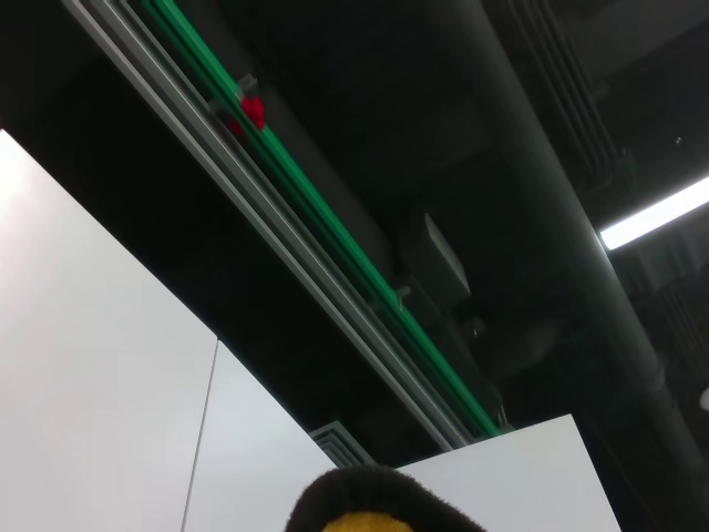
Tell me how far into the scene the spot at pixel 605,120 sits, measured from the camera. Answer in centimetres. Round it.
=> It's about 304 cm away.
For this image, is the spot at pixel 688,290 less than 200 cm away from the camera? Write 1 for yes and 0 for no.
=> 0
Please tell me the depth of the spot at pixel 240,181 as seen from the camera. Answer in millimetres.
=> 2204 mm.
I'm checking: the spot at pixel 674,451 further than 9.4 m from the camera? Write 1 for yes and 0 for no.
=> 0
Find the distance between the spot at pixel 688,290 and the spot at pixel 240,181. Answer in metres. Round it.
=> About 2.68 m.
